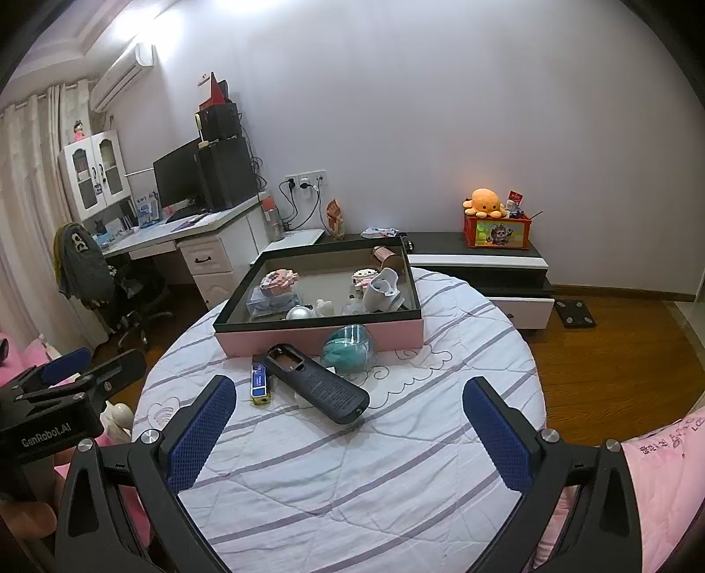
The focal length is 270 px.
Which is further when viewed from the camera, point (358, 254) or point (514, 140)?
point (514, 140)

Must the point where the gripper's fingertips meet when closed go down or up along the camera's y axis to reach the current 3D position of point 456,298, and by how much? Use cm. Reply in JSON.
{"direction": "up", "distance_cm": 4.2}

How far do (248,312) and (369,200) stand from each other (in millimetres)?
1164

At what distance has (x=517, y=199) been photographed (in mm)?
1147

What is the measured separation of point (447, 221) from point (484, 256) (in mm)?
346

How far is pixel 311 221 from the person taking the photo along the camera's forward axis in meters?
1.56

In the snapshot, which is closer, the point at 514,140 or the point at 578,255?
the point at 514,140

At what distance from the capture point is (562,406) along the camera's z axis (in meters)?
0.82

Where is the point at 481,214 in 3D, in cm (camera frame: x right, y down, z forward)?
(61.6, -40.1, 109.6)

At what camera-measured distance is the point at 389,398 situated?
0.28 metres

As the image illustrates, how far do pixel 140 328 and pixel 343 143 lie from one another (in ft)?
6.19

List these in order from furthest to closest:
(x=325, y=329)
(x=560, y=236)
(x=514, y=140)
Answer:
(x=560, y=236) > (x=514, y=140) > (x=325, y=329)

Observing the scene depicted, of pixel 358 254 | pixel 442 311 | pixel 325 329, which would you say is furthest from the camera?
pixel 358 254

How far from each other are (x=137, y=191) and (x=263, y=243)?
153.1 centimetres

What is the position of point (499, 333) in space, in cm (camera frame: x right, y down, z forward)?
(20.7, 4.2, 32.8)

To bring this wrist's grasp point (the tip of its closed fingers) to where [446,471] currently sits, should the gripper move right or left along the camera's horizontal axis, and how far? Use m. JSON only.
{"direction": "right", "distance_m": 0.088}

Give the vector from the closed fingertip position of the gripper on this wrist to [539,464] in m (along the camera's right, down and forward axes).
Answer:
(0.055, 0.011, -0.075)

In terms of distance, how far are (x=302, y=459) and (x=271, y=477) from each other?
0.124 feet

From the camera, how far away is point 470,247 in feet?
3.98

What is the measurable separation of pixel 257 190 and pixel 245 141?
0.31 metres

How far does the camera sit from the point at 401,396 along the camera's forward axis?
282mm

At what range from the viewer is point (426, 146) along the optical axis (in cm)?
117.3

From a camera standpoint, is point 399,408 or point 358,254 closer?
point 399,408

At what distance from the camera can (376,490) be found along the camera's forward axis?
19.7 cm

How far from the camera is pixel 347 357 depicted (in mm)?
306

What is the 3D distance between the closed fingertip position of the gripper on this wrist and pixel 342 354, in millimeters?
179

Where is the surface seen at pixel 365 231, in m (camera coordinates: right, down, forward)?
(0.100, -0.399, 1.493)
